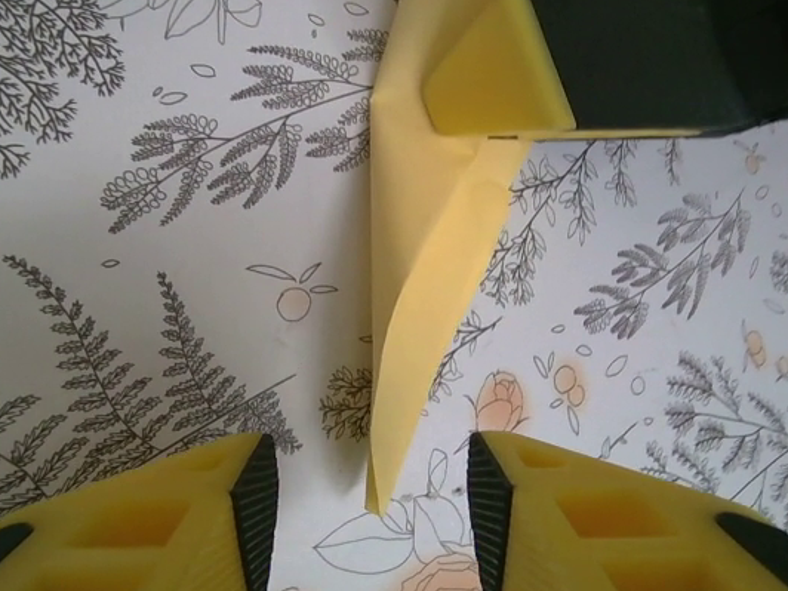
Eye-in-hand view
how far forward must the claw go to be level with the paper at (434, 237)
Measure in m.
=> about 0.063 m
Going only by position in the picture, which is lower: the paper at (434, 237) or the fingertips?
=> the fingertips
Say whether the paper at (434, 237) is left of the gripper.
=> nope
